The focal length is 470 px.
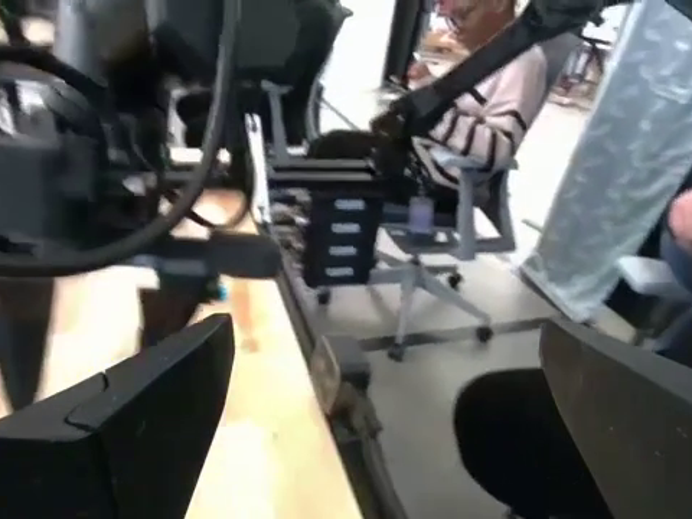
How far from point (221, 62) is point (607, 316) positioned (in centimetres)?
261.6

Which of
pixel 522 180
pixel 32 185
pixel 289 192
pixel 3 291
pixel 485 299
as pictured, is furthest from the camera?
pixel 522 180

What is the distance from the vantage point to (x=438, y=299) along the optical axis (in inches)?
89.92

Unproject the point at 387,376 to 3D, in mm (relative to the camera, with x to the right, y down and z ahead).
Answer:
(155, 442, 1757)

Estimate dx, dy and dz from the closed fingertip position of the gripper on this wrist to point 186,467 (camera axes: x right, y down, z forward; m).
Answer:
(-0.039, 0.018, -0.026)

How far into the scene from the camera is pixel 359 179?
804mm

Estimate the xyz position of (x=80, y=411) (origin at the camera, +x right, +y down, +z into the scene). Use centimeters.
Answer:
(-3.6, 2.1, 6.3)

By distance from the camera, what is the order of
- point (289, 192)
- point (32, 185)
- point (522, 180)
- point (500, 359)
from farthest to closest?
1. point (522, 180)
2. point (500, 359)
3. point (289, 192)
4. point (32, 185)

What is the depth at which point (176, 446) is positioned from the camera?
0.079 meters

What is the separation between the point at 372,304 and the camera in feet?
7.111

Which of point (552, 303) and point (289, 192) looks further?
point (552, 303)

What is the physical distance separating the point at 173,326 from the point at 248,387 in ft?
0.535

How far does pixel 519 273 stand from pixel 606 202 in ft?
1.944

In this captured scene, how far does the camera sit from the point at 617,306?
7.698 feet

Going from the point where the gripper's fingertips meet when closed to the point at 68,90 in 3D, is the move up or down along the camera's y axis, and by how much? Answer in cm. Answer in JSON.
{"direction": "up", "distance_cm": 9.3}

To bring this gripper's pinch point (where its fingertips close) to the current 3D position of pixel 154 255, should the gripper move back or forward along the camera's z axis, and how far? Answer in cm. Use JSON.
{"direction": "forward", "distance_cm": 10.8}

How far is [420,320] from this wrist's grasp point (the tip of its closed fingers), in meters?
2.032

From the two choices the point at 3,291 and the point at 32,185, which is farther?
the point at 3,291

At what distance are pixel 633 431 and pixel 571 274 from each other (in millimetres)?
2742

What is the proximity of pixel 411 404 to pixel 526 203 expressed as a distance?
213.0 centimetres

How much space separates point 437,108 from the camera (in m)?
0.758

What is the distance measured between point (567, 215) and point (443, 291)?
0.968 meters

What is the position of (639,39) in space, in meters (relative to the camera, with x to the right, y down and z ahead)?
(1.362, -1.021, 2.153)

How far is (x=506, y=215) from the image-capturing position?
1687 millimetres

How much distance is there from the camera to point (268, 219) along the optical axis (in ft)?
2.069

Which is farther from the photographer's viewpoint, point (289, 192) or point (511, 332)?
point (511, 332)

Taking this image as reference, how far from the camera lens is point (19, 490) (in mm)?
47
